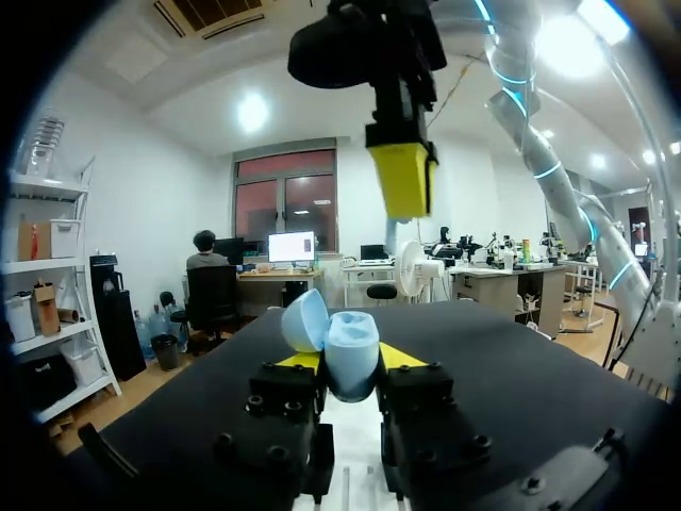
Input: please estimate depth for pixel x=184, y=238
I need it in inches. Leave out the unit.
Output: 84.6
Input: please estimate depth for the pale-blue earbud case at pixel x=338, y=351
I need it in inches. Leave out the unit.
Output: 3.6
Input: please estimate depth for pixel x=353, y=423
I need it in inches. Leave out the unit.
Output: 7.3
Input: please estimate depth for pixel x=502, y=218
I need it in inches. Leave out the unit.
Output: 95.0
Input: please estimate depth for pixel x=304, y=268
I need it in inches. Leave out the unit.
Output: 86.8
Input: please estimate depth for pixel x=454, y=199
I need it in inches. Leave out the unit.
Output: 96.9
